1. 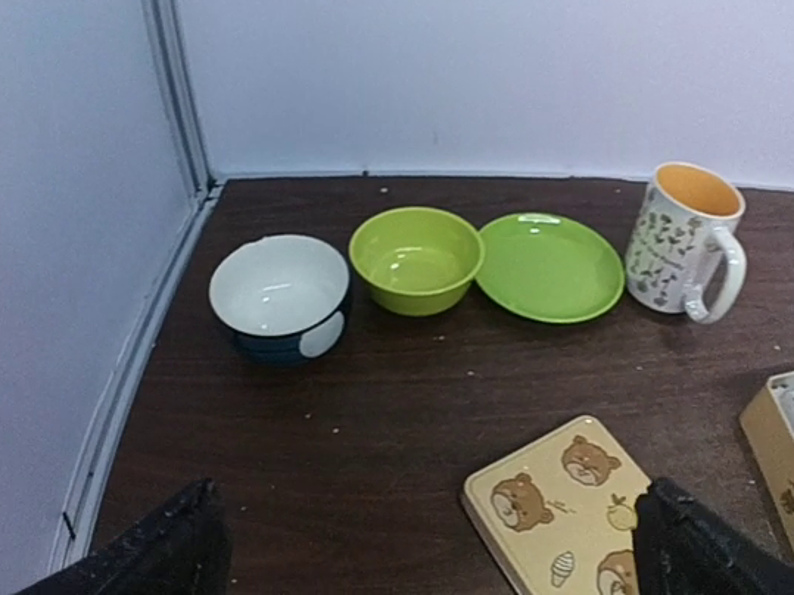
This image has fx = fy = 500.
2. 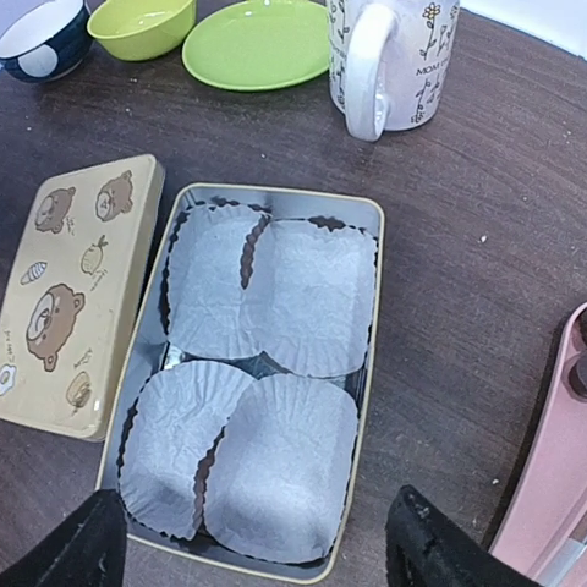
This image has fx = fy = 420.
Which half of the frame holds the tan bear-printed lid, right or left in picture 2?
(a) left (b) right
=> a
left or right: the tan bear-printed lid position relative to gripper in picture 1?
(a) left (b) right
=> b
